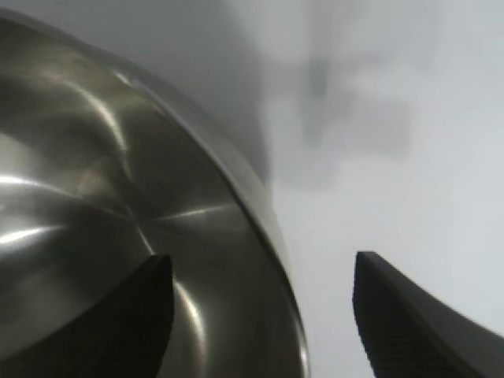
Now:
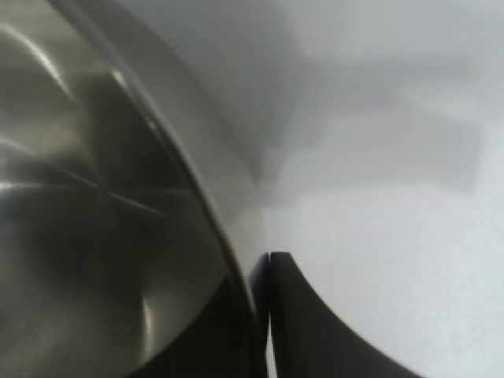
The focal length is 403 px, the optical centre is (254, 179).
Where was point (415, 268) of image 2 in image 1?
[333, 229]
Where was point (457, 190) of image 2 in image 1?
[354, 160]
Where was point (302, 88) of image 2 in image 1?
[223, 90]
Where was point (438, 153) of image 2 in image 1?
[334, 132]
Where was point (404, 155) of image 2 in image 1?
[309, 136]
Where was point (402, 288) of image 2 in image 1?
[326, 247]
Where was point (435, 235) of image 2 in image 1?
[344, 198]
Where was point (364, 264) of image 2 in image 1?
[293, 231]
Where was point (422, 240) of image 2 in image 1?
[335, 204]
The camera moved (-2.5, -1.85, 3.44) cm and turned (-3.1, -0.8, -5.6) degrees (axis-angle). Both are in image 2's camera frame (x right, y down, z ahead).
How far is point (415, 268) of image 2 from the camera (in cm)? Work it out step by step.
Same point in image 1: (333, 229)
Lens distortion: small
With the camera's turn undone = (333, 229) rotated by (3.1, 0.8, 5.6) degrees = (334, 215)
Parallax in x = 334 - 415 = -81 px
Pixels from centre = 334 - 254 = 80 px
Depth = (focal length * move right - pixels from centre * move ahead) / parallax = (403 * (-2.5) - 80 * 3.44) / (-81) = (-1007.5 - 275.2) / (-81) = -1282.7 / (-81) = 15.8 cm
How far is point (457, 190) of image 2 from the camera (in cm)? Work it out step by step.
Same point in image 1: (354, 160)
Lens distortion: small
With the camera's turn undone = (354, 160) rotated by (3.1, 0.8, 5.6) degrees = (363, 148)
Parallax in x = 363 - 457 = -94 px
Pixels from centre = 363 - 254 = 109 px
Depth = (focal length * move right - pixels from centre * move ahead) / parallax = (403 * (-2.5) - 109 * 3.44) / (-94) = (-1007.5 - 374.96) / (-94) = -1382.46 / (-94) = 14.7 cm
